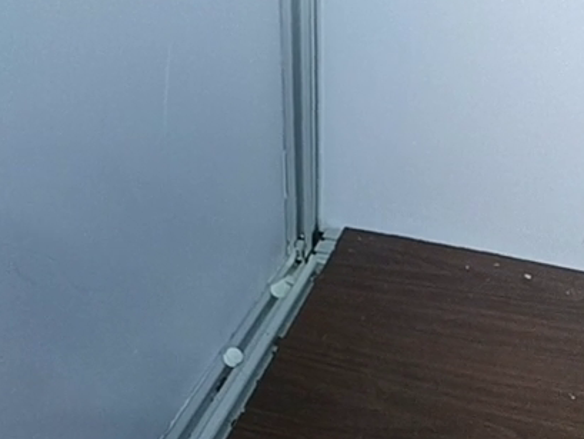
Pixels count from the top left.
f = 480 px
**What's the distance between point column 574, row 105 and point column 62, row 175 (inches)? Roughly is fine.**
Around 17in.

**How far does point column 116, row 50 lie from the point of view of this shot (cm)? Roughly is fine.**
25cm or so.

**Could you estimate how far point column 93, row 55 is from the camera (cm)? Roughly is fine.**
It's roughly 23cm from the lens.

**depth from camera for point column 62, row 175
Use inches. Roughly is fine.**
Close to 9in.

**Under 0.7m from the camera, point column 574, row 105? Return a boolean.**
True

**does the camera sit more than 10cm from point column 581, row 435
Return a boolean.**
True

